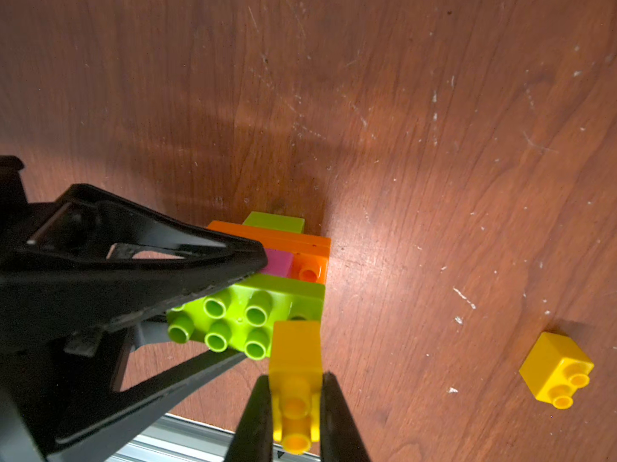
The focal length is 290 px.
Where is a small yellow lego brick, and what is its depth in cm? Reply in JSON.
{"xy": [557, 366], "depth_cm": 15.6}
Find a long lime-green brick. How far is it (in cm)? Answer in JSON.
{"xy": [298, 296], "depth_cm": 11.7}
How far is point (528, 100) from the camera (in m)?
0.127
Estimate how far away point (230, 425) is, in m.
0.253
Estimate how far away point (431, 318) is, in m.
0.179
